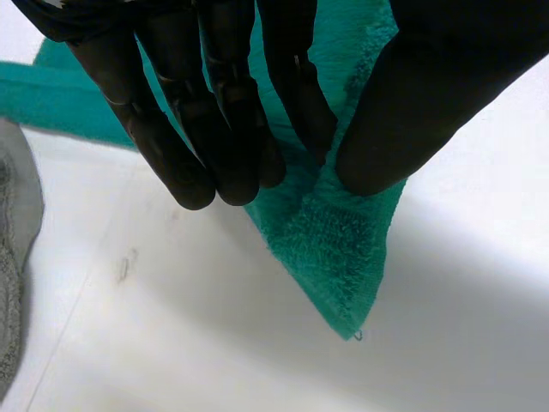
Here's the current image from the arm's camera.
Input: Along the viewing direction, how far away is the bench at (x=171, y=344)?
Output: 18.9 cm
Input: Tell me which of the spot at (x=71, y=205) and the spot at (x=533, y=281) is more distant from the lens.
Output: the spot at (x=71, y=205)
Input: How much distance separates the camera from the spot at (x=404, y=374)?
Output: 16.5 cm
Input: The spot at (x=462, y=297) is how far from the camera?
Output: 16.8 cm
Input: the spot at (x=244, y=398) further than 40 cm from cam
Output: nope
